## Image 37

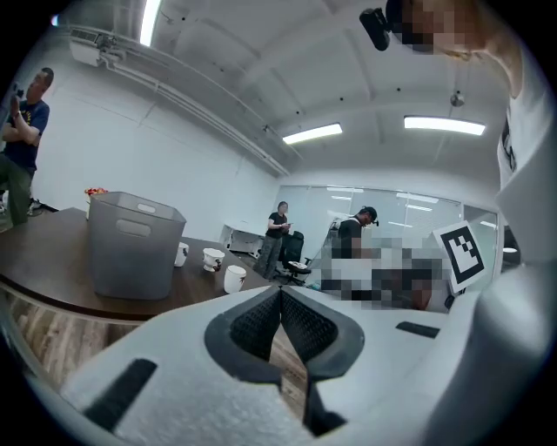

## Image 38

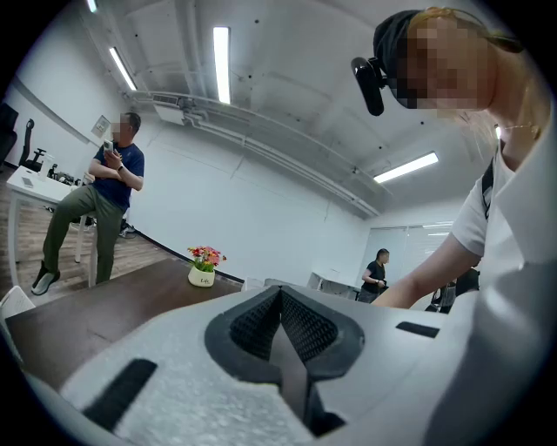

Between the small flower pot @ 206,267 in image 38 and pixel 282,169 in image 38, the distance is 294 cm.
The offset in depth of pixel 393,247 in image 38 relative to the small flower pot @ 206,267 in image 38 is 177 cm.
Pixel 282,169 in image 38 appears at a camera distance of 304 cm.
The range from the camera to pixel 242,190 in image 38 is 279 cm.
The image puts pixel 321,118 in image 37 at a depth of 221 cm.
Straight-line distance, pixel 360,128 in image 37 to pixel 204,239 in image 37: 439 cm.
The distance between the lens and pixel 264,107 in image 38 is 238 cm.
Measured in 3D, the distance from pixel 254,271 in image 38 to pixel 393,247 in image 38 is 317 cm.
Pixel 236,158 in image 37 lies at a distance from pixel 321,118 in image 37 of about 222 cm.
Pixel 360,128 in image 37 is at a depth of 218 cm.
